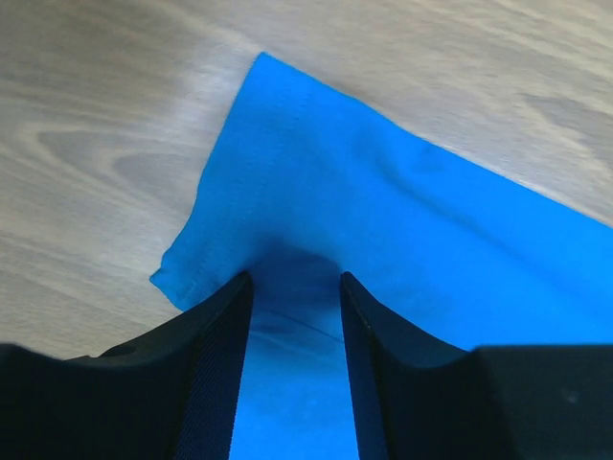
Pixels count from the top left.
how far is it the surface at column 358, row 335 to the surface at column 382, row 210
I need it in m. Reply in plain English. The 3D distance between the surface at column 358, row 335 and the surface at column 382, row 210 comes to 0.072 metres.
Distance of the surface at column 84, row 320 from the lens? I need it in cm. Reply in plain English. Along the camera's viewing axis, the surface at column 84, row 320 is 15.5 centimetres out.
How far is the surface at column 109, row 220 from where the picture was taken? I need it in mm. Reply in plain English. The camera is separated from the surface at column 109, row 220 by 145 millimetres.
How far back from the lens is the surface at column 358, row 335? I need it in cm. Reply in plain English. From where the picture was taken, the surface at column 358, row 335 is about 8.4 centimetres away.
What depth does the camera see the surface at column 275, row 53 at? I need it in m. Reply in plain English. The depth of the surface at column 275, row 53 is 0.134 metres.
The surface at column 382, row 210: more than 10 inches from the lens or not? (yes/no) no
